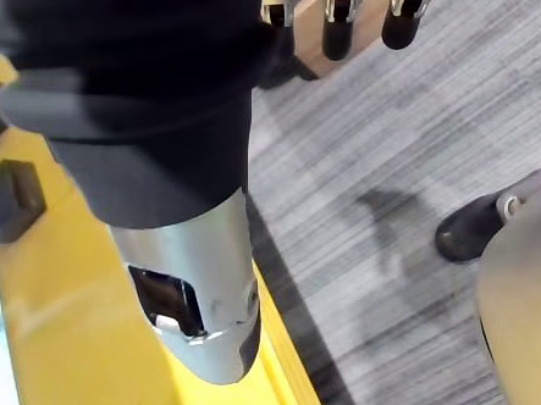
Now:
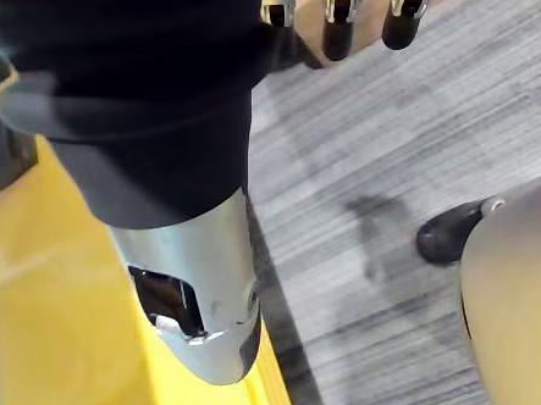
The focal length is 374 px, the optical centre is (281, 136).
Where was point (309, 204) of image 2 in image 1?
[323, 216]
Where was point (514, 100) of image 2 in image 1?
[514, 87]
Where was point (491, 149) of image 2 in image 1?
[498, 139]
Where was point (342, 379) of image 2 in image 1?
[379, 392]
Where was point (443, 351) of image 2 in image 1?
[477, 351]
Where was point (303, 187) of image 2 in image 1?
[314, 199]
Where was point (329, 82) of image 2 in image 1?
[326, 92]
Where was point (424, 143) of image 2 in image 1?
[429, 141]
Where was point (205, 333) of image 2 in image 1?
on the gripper
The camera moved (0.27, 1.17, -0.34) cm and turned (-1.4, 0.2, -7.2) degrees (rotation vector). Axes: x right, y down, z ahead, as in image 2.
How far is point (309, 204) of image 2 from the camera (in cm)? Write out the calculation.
Match in image 1: (323, 216)
Lens distortion: small
Corrected for the turn = (323, 216) rotated by (1.4, -0.2, 7.2) degrees = (312, 211)
Shift in y = 211 − 204 = 7 px, too small to triangulate
Depth ≈ 65.9 cm
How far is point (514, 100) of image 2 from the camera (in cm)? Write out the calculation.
Match in image 1: (514, 87)
Lens distortion: small
Corrected for the turn = (514, 87) rotated by (1.4, -0.2, 7.2) degrees = (518, 107)
Shift in y = 107 − 100 = 7 px, too small to triangulate
Depth ≈ 55.5 cm
